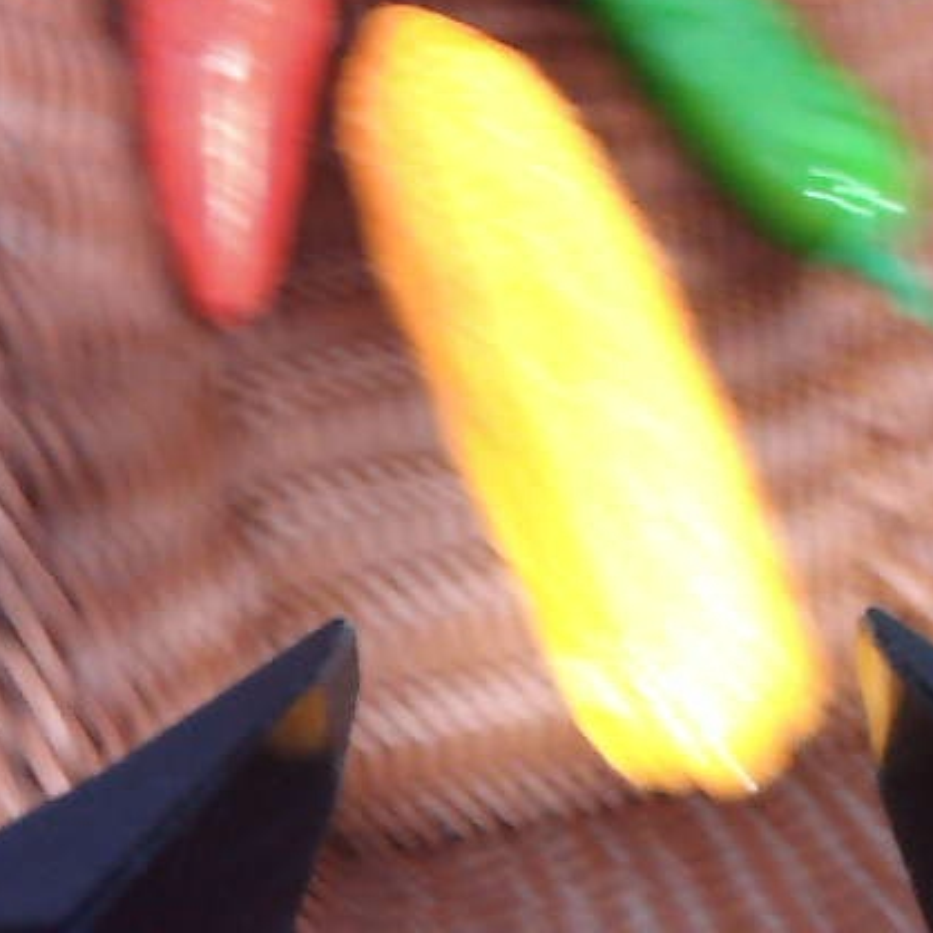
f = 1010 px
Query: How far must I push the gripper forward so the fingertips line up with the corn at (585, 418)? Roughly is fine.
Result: around 5 cm
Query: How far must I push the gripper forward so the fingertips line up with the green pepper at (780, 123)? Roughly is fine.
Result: around 10 cm
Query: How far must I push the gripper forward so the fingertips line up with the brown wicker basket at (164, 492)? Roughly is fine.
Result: around 6 cm
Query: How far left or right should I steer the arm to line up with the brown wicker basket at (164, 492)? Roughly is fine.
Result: 8 cm to the left
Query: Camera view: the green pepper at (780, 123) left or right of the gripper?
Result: right
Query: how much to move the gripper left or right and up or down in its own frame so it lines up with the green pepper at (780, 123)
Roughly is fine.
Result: 3 cm to the right, 5 cm up
